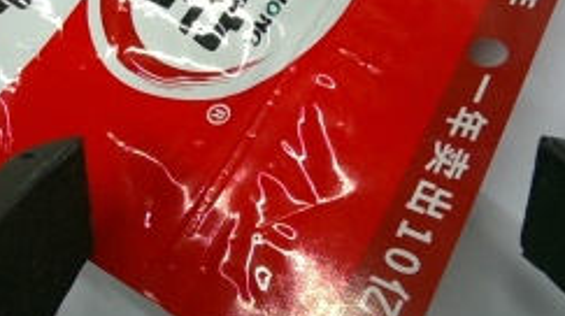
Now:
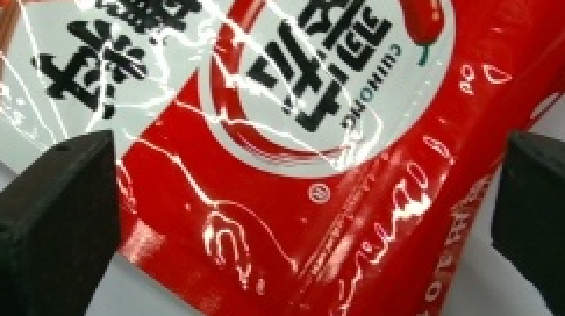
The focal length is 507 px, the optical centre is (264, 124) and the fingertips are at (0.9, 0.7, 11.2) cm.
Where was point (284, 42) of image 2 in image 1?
out of view
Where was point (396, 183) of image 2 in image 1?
[305, 97]
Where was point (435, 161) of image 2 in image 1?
[351, 72]
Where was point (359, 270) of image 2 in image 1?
[263, 192]
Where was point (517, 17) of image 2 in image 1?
out of view
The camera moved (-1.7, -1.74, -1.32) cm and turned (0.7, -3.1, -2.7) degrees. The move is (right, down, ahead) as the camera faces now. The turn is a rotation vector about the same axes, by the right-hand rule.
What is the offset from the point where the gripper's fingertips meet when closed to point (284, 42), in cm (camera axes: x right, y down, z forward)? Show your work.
Match in image 1: out of view, so can't triangulate
Depth ≈ 14.0 cm
Right of the camera = (x − centre x) × depth ÷ focal length = (284 − 264) × 14.0 ÷ 507 = 0.6 cm
Down from the camera = (y − centre y) × depth ÷ focal length = (42 − 124) × 14.0 ÷ 507 = -2.3 cm
From the fingertips = (right, down, depth) − fingertips = (0.6, -2.3, 14.0) − (0.9, 0.7, 11.2) = (-0.3, -3.0, 2.8) cm
Would the fingertips close on that exact spot? no
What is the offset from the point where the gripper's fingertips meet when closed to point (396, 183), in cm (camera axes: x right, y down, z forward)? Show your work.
Match in image 1: (305, 97)
Lens distortion: small
Corrected for the turn = (305, 97) rotated by (-0.7, 3.1, 2.7) degrees = (334, 106)
Disparity in y = 106 − 183 = -77 px
Pixels from centre = 106 − 124 = -18 px
Depth = (focal length × move down − pixels from centre × move ahead) ÷ disparity = (507 × (-1.74) − (-18) × (-1.32)) ÷ (-77) = (-882.18 − 23.76) ÷ (-77) = -905.94 ÷ (-77) = 11.8 cm
Right of the camera = (x − centre x) × depth ÷ focal length = (396 − 264) × 11.8 ÷ 507 = 3.1 cm
Down from the camera = (y − centre y) × depth ÷ focal length = (183 − 124) × 11.8 ÷ 507 = 1.4 cm
From the fingertips = (right, down, depth) − fingertips = (3.1, 1.4, 11.8) − (0.9, 0.7, 11.2) = (2.2, 0.7, 0.6) cm
Would the fingertips close on that exact spot? maybe
